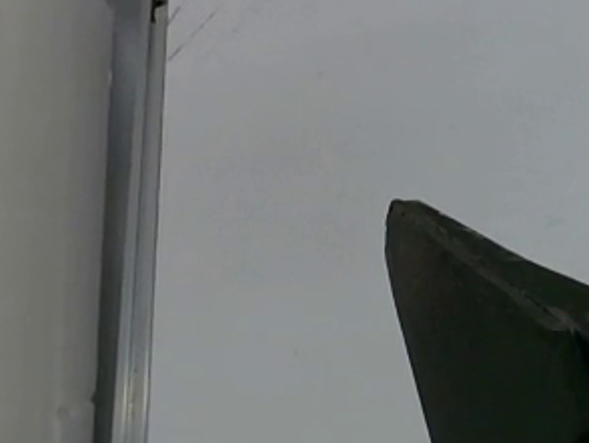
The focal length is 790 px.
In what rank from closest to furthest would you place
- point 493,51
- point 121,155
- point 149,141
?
point 493,51 < point 149,141 < point 121,155

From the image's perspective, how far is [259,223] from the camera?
0.501 meters

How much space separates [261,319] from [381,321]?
75mm

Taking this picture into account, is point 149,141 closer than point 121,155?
Yes

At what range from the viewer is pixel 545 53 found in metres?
0.449

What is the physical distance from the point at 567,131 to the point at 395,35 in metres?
0.122

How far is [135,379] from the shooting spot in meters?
0.525

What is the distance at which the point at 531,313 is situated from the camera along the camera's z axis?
0.095 metres

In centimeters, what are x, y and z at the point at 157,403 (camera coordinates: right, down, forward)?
(-8.6, 11.3, 49.6)

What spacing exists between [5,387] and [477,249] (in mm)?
449

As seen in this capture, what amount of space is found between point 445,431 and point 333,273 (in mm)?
342

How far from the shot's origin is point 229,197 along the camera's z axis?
51.7 cm

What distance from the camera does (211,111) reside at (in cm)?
54.5

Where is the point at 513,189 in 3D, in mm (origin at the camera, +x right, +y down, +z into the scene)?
(114, -18, 436)

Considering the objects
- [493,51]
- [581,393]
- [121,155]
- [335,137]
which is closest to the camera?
[581,393]

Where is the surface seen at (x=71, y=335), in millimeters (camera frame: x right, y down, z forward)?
(-164, 84, 571)

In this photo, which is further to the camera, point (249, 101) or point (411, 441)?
point (249, 101)

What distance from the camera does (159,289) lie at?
1.709 feet

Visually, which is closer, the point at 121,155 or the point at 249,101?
the point at 249,101

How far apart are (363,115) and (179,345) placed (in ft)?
0.604

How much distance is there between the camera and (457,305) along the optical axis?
0.118 meters

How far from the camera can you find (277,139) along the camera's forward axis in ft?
1.683

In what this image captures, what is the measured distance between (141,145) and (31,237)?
0.109 metres
